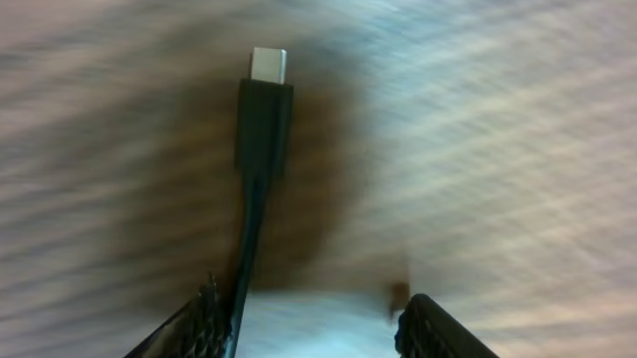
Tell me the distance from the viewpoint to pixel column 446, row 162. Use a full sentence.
Seen from the camera, pixel column 446, row 162 lies at a depth of 95 millimetres.
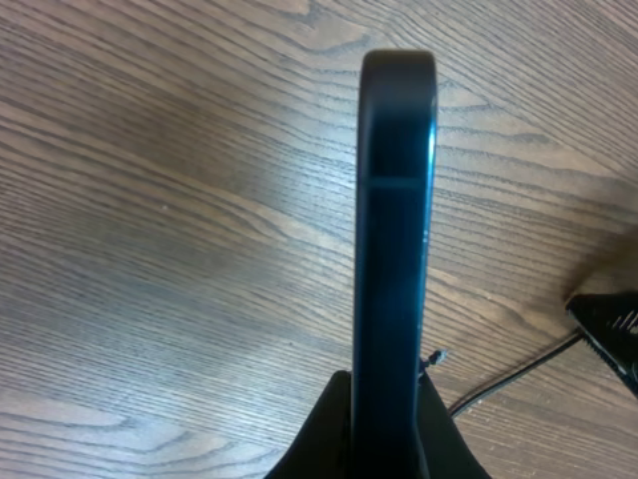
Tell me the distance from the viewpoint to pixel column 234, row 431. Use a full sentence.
Seen from the camera, pixel column 234, row 431 lies at a depth of 306 millimetres.
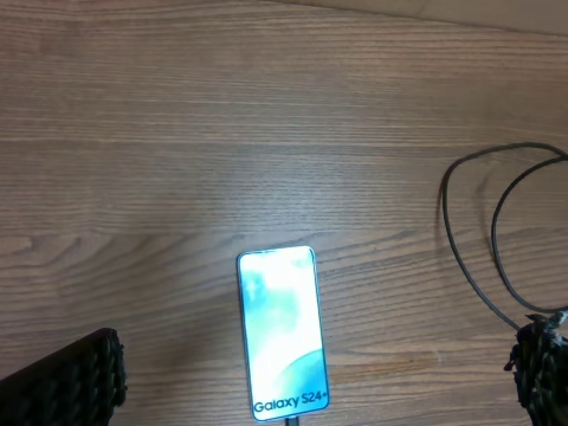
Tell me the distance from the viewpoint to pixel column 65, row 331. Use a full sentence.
Seen from the camera, pixel column 65, row 331 lies at a depth of 348 millimetres.
